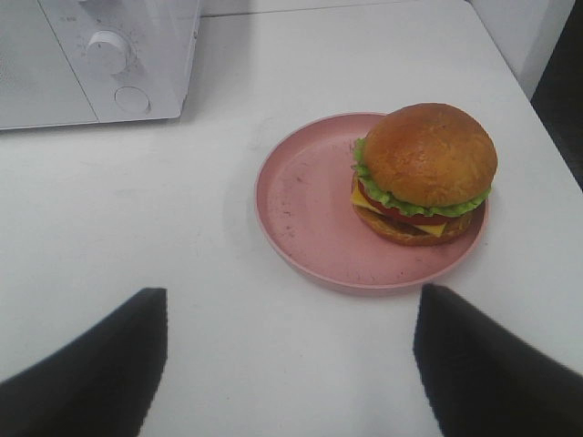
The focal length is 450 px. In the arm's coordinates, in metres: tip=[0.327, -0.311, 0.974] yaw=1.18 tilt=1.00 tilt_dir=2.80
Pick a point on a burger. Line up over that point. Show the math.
Burger: pixel (426, 173)
Spot straight below the gripper: below the image
Gap right in the image ≈ 0.095 m
Gap up in the image ≈ 0.172 m
Image right, in the arm's axes = (cos(yaw), sin(yaw)) = (cos(1.18), sin(1.18)) = (0.381, 0.925)
Image up, in the arm's axes = (-sin(yaw), cos(yaw)) = (-0.925, 0.381)
Move = gap right × image right + gap up × image up = 0.095 × (0.381, 0.925) + 0.172 × (-0.925, 0.381) = (-0.123, 0.153) m
Target = tip + move = (0.327, -0.311) + (-0.123, 0.153) = (0.204, -0.158) m
Distance to move = √((-0.123)² + 0.153²) = 0.196 m
Lined up already (within 0.02 m)? 0.196 ≥ 0.02, so no
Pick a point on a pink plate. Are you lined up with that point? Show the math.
Pink plate: pixel (311, 209)
Spot straight below the gripper: below the image
Gap right in the image ≈ 0.008 m
Gap up in the image ≈ 0.208 m
Image right, in the arm's axes = (cos(yaw), sin(yaw)) = (cos(1.18), sin(1.18)) = (0.381, 0.925)
Image up, in the arm's axes = (-sin(yaw), cos(yaw)) = (-0.925, 0.381)
Move = gap right × image right + gap up × image up = 0.008 × (0.381, 0.925) + 0.208 × (-0.925, 0.381) = (-0.189, 0.087) m
Target = tip + move = (0.327, -0.311) + (-0.189, 0.087) = (0.138, -0.224) m
Distance to move = √((-0.189)² + 0.087²) = 0.208 m
Lined up (within 0.02 m)? 0.208 ≥ 0.02, so no
